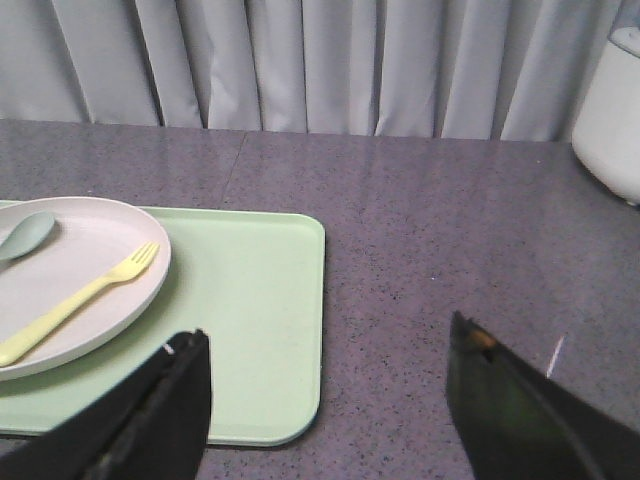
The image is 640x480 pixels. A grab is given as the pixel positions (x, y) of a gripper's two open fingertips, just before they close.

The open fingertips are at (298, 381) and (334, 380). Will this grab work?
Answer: Yes

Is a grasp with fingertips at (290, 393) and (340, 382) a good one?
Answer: Yes

